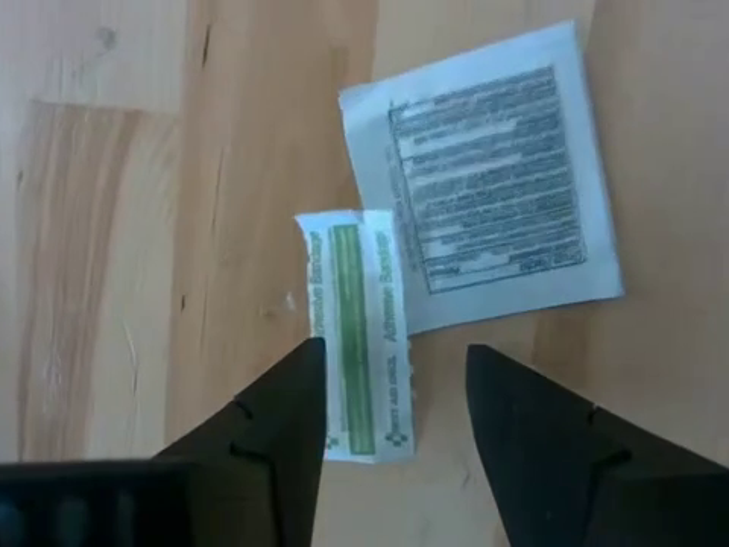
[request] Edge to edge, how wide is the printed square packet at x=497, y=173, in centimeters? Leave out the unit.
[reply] 5.0
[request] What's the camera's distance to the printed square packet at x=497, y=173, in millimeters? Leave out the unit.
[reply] 104
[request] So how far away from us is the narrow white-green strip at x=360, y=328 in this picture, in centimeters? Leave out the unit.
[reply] 11.4
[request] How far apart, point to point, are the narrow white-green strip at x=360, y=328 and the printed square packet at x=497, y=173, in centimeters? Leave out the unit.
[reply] 4.6
